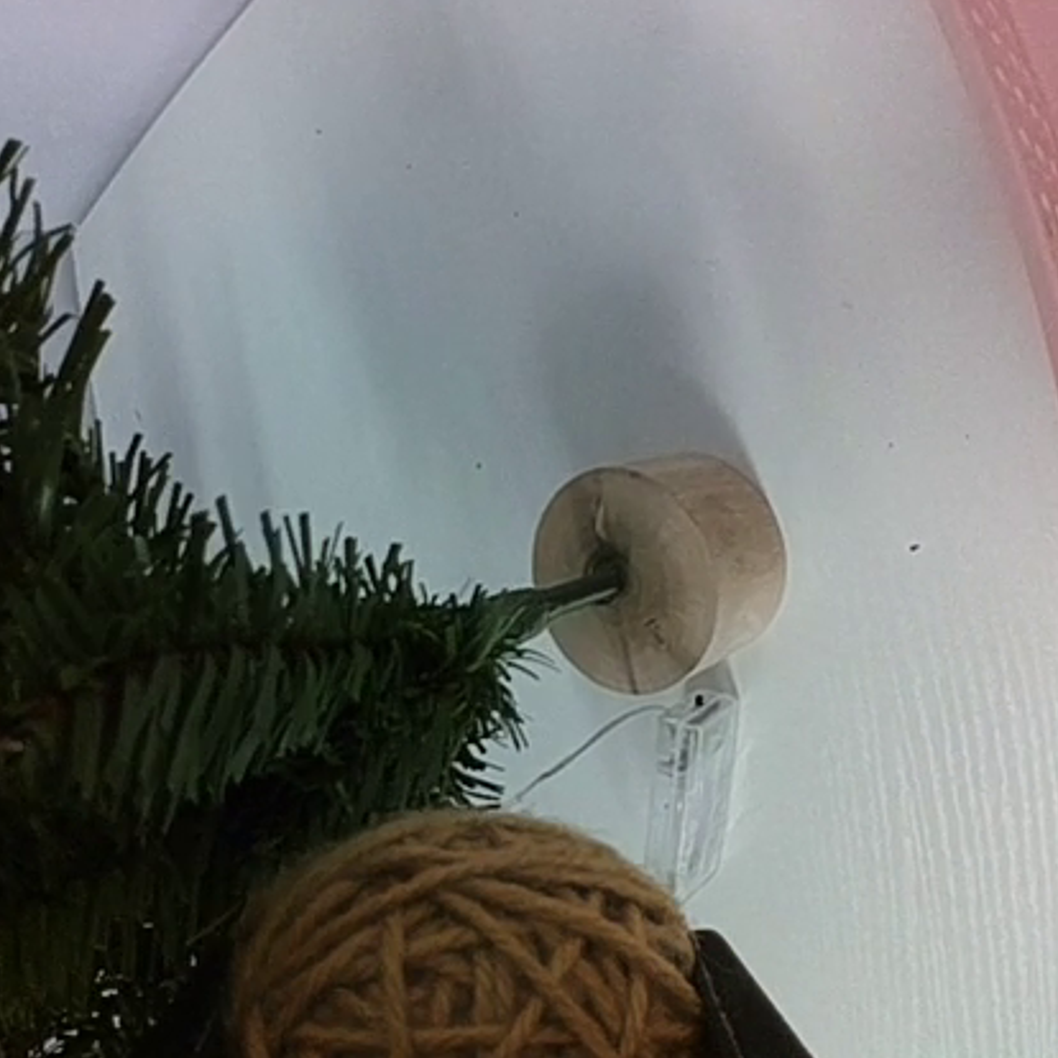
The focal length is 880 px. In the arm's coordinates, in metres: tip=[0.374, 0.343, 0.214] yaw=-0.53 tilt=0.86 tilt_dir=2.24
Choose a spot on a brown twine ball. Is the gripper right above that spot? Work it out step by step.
Brown twine ball: pixel (466, 977)
Spot straight below the gripper: (467, 985)
Offset right in the picture ≈ 0.013 m
Offset up in the picture ≈ 0.015 m
Picture right, in the arm's axes = (cos(yaw), sin(yaw)) = (cos(-0.53), sin(-0.53)) = (0.863, -0.506)
Picture up, in the arm's axes = (-sin(yaw), cos(yaw)) = (0.506, 0.863)
Move = offset right · picture right + offset up · picture up = 0.013 · (0.863, -0.506) + 0.015 · (0.506, 0.863) = (0.019, 0.006) m
Target = tip + move = (0.374, 0.343) + (0.019, 0.006) = (0.393, 0.349) m
Distance to move = √(0.019² + 0.006²) = 0.01992 m
Lined up (within 0.02 m)? 0.01992 < 0.02, so yes
